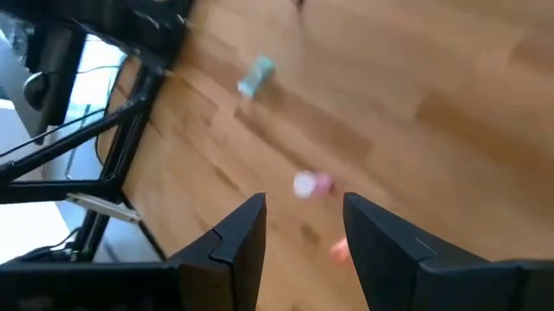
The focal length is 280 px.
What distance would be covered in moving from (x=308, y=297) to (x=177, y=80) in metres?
0.458

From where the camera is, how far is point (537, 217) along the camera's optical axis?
257mm

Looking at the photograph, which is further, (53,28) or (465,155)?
(53,28)

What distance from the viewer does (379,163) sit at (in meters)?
0.335

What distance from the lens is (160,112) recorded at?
1.908 feet

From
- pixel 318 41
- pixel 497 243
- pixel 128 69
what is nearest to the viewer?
pixel 497 243

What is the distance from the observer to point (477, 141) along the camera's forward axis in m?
0.284

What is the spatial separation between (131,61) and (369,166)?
60.7 centimetres

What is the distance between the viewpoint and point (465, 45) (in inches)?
11.49

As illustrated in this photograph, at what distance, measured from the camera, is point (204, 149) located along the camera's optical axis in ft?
1.658

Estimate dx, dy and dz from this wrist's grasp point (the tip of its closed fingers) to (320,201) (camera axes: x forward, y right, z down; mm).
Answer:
(267, 40, 43)

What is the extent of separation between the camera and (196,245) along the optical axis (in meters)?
0.065

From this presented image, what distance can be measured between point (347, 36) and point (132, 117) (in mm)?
466

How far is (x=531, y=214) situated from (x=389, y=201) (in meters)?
0.128

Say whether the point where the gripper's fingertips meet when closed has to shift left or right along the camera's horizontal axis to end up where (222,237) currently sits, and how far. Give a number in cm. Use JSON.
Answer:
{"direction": "left", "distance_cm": 2.5}

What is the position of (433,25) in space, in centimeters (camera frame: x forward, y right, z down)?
(30.8, 16.7, -14.5)

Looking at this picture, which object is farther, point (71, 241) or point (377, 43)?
point (71, 241)

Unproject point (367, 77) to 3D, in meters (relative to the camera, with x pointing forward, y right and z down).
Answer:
(0.347, 0.105, -0.097)

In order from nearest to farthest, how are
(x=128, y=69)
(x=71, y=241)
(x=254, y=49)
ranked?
(x=254, y=49) < (x=128, y=69) < (x=71, y=241)

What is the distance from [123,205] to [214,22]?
0.454 metres

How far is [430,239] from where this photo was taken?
68 millimetres

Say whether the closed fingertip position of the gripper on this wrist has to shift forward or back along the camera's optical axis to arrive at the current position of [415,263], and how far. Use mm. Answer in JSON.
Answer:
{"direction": "back", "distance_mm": 49}

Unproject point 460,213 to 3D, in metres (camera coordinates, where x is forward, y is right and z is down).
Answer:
(0.289, 0.184, 0.061)

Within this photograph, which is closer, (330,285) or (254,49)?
(330,285)

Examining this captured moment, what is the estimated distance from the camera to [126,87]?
662 millimetres

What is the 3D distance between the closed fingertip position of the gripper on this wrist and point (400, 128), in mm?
254

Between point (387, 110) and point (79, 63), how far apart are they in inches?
33.53
